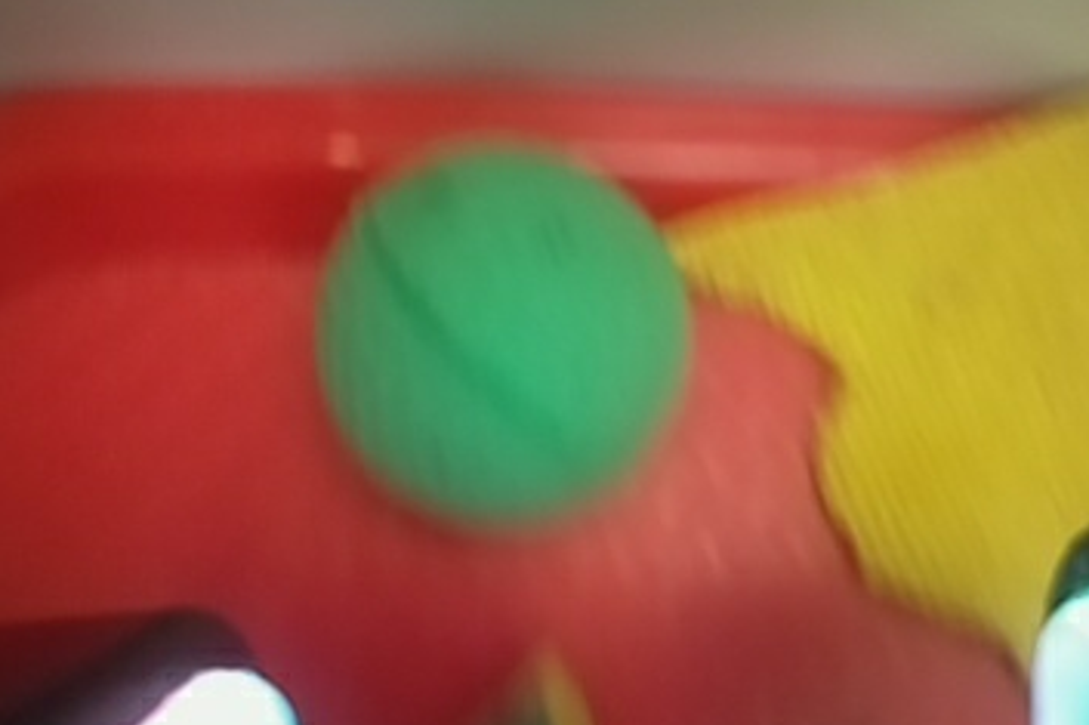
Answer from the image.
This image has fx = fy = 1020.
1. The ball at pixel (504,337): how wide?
~3.8 cm
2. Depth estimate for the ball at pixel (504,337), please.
~9.7 cm
